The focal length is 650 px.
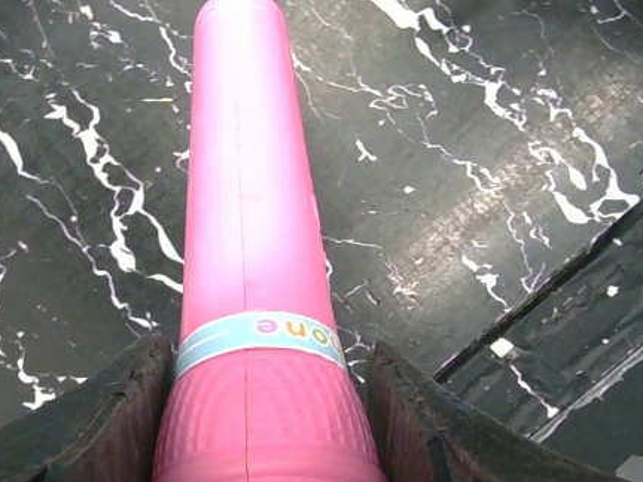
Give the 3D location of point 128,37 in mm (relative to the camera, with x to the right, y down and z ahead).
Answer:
(-115, -120, 380)

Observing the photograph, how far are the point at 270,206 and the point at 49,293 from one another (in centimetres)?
29.5

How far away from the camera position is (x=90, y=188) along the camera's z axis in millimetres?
388

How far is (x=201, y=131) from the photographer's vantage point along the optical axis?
0.17m

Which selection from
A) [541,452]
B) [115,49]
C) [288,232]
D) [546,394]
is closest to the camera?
[541,452]

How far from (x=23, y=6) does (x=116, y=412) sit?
359 millimetres

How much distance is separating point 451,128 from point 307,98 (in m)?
0.09

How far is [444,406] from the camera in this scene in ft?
0.33

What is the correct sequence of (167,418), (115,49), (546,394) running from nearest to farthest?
(167,418) < (115,49) < (546,394)

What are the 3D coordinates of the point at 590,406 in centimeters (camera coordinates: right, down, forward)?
(16.7, 10.4, 40.8)

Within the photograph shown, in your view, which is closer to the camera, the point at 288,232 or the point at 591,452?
the point at 288,232

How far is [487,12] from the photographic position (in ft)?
1.26

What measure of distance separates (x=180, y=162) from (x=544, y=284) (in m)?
0.23

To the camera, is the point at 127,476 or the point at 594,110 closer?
the point at 127,476

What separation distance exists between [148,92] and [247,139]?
0.799 ft

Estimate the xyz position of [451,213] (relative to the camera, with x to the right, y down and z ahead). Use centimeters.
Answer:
(7.8, -1.6, 39.5)

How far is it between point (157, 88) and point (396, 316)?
20.0 centimetres

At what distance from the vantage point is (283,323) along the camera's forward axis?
5.06 inches

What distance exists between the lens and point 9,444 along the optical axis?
78 millimetres

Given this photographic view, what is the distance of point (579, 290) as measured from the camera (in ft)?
1.32

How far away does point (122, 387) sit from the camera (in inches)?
4.04

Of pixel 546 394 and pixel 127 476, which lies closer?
pixel 127 476

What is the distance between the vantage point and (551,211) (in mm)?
397
